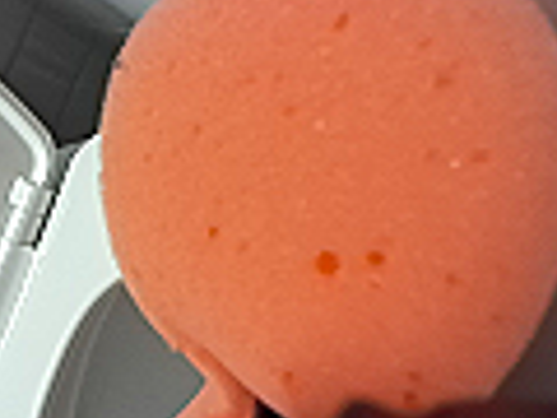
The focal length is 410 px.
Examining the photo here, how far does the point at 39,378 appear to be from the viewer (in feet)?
0.81

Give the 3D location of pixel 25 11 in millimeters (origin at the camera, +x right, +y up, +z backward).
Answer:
(-291, 228, -436)

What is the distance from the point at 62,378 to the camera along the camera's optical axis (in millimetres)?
251

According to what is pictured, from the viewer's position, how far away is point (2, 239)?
0.27 metres

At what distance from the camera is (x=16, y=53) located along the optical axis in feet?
1.46

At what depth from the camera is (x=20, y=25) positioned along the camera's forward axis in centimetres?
43.8

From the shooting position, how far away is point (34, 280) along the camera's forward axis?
0.26m

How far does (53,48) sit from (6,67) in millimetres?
59

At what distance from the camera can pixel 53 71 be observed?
0.48m

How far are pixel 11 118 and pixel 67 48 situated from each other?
0.28 metres

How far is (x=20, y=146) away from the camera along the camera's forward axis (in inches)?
10.65

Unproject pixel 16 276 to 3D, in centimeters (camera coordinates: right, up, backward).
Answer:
(-18.5, -4.8, -26.6)

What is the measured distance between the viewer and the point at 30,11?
439 mm

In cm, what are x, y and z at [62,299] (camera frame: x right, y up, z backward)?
(-14.0, -5.9, -24.9)
